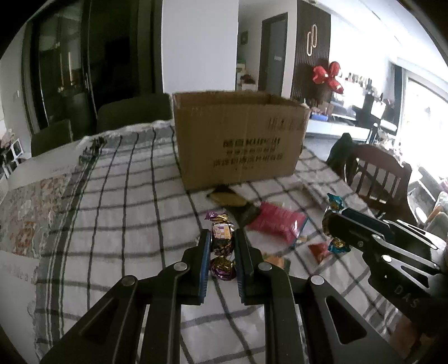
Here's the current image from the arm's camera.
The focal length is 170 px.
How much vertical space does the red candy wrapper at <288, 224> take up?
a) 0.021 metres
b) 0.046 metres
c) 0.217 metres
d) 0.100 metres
a) 0.021 metres

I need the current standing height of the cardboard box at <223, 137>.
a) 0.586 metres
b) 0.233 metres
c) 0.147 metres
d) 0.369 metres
c) 0.147 metres

